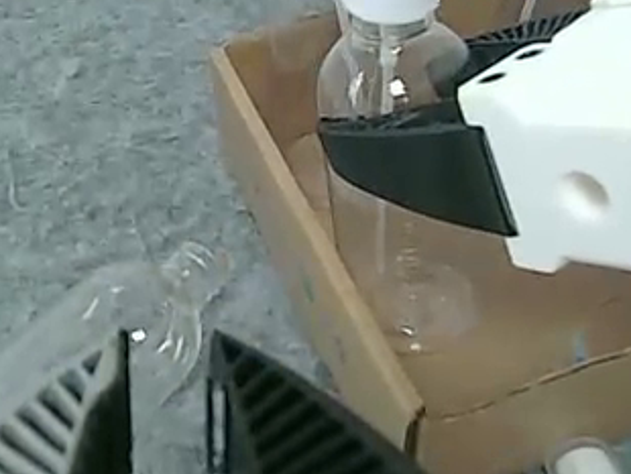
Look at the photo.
Distance of point (x=80, y=57) relative to point (x=43, y=293)?
1: 12 cm
2: 52 cm
3: 19 cm
4: 32 cm
-> 1
What's the straight distance from point (x=619, y=84) over to point (x=416, y=291)?
1: 30 cm
2: 7 cm
3: 64 cm
4: 14 cm
-> 4
How far is point (x=149, y=19) from point (x=397, y=167)?
1: 50 cm
2: 23 cm
-> 2
How far back from the lens is point (x=290, y=200)?
1: 42 cm
2: 25 cm
-> 2
What depth does the camera see point (x=80, y=57) at?
1: 164 cm
2: 37 cm
3: 78 cm
-> 2
As seen in the photo, which lies farther from the camera: point (x=397, y=167) or point (x=43, y=293)?
1: point (x=397, y=167)
2: point (x=43, y=293)
-> 2
Let me know the depth of point (x=416, y=291).
1: 28 cm
2: 17 cm
-> 1
